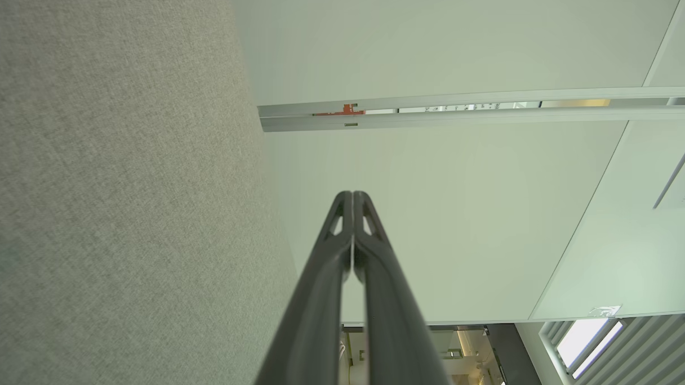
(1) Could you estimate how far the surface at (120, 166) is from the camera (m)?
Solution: 0.16 metres, roughly.
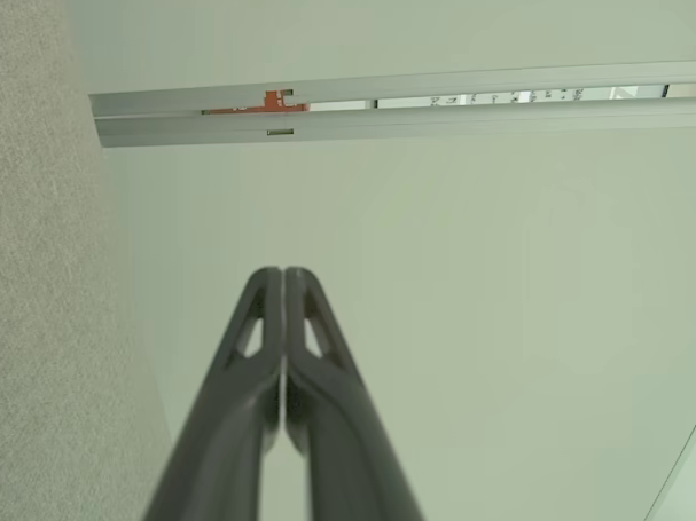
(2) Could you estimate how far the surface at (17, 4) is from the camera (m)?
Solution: 0.27 metres, roughly.
